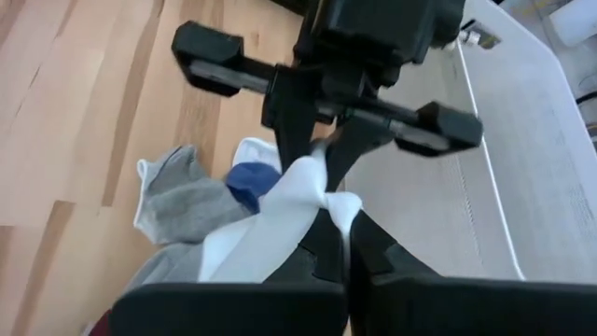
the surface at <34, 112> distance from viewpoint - 11.0 inches
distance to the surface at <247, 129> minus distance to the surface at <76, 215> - 5.0 inches
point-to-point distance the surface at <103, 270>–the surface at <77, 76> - 7.8 inches
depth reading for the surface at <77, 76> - 12.2 inches
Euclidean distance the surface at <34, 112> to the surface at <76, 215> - 4.2 inches
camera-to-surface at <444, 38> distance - 5.5 inches
